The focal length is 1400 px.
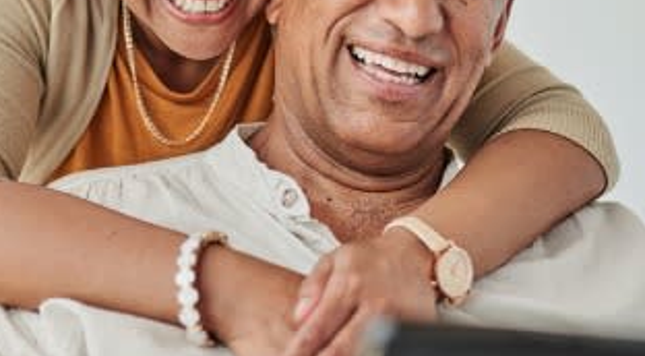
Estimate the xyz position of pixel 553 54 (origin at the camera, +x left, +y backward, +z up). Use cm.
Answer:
(-61, -379, 33)

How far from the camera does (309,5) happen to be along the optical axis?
67.9 inches

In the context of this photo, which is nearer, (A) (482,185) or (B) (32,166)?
(A) (482,185)

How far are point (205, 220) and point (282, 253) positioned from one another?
10cm

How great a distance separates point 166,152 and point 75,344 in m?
0.64

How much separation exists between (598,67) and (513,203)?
1886 mm

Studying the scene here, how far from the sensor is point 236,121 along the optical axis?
6.83 ft

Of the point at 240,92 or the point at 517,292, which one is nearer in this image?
the point at 517,292

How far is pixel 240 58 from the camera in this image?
2050 millimetres

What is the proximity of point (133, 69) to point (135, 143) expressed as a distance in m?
0.11

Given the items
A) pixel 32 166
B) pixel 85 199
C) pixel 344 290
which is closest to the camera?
pixel 344 290

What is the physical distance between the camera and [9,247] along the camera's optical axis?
1466mm

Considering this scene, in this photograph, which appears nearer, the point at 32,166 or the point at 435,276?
the point at 435,276

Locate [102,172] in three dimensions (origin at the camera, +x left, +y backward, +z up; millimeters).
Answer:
(279, -1760, 6)

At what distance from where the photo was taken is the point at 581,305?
5.48 feet

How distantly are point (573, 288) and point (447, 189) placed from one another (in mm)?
195

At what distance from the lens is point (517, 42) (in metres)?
4.14

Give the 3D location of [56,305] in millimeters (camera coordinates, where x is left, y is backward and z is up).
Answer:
(281, -1472, -135)

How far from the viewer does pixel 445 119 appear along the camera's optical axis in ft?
5.72

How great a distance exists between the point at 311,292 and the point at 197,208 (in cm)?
39

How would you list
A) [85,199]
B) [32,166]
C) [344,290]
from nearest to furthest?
[344,290], [85,199], [32,166]

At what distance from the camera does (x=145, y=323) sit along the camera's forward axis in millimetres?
1451

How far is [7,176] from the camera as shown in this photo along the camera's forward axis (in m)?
1.75
